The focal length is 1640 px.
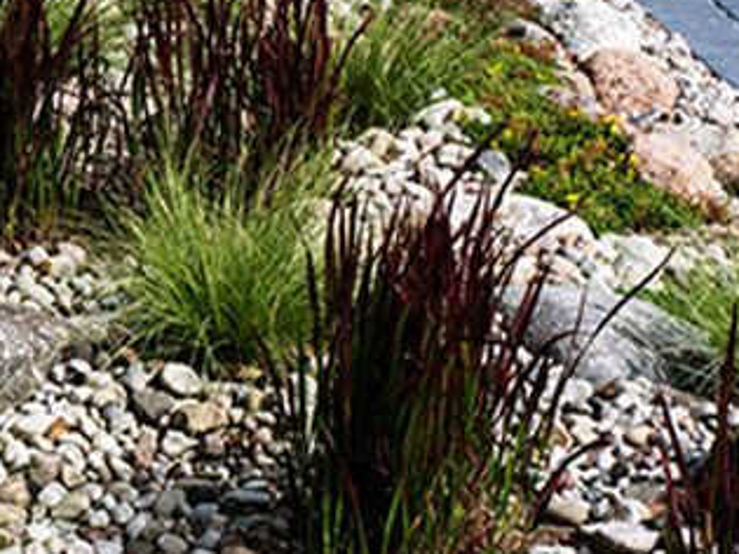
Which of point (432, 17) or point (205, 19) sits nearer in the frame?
point (205, 19)

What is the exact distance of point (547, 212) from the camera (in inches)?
198

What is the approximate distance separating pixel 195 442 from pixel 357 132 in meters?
1.91

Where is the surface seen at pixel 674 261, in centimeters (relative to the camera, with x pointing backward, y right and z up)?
(-501, 91, 4)

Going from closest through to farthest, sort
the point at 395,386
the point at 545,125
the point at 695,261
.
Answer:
the point at 395,386
the point at 695,261
the point at 545,125

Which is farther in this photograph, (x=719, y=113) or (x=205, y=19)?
(x=719, y=113)

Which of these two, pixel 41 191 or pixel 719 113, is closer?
pixel 41 191

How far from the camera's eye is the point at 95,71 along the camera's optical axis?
469cm

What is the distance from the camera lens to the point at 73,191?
14.8ft

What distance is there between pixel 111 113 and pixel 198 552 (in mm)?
1615

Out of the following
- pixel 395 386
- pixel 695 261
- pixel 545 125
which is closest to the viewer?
pixel 395 386

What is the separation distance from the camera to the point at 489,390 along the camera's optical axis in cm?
316

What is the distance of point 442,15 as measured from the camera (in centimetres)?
594

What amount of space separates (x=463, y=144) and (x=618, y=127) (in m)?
0.83

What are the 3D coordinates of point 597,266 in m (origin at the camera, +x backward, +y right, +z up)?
(-4.84, 0.66, 0.03)

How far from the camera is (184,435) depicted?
376 cm

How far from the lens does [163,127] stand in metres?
4.54

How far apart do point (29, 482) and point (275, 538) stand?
59cm

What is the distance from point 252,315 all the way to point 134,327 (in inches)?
13.4

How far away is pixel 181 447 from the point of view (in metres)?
3.71

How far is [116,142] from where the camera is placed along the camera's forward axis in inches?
181

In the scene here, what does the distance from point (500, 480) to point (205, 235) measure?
3.43ft

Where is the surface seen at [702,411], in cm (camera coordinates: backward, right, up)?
(-414, 82, -34)
